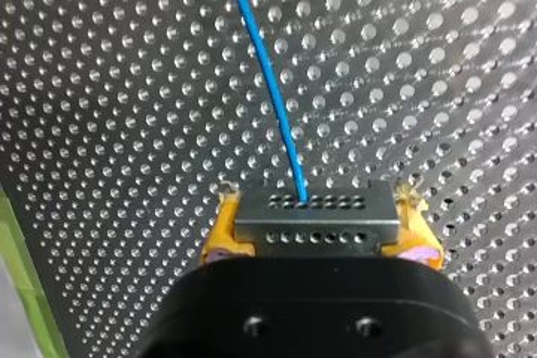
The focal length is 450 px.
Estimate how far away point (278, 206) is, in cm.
12.3
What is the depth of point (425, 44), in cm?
27.6
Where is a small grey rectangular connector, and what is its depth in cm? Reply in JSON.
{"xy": [336, 225], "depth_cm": 11.6}
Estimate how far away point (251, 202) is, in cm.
12.4
